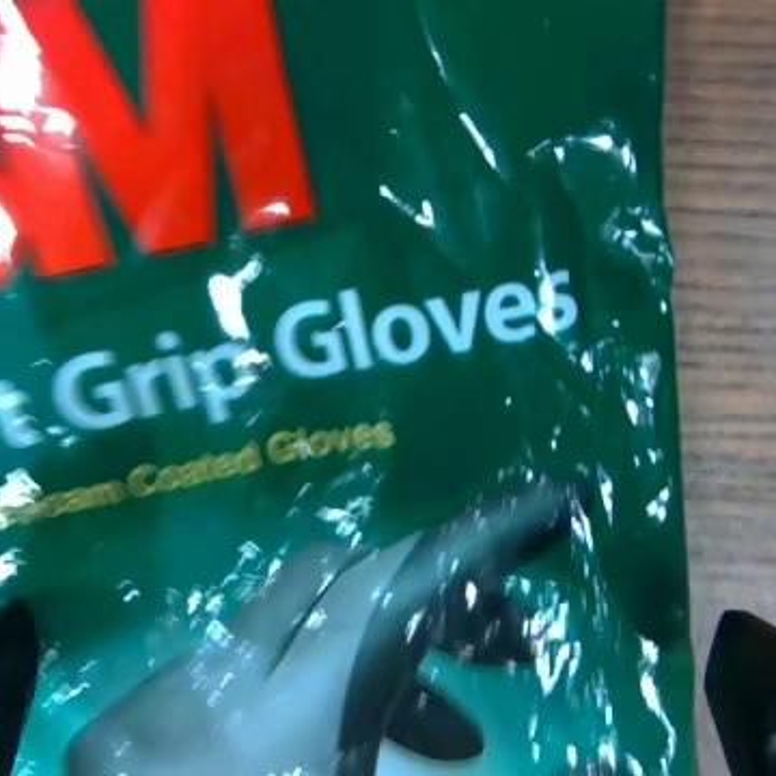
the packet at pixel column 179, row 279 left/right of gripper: Left.
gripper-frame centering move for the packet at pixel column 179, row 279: 2.4 cm to the left, then 4.7 cm up.
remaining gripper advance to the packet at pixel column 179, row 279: 1.3 cm.
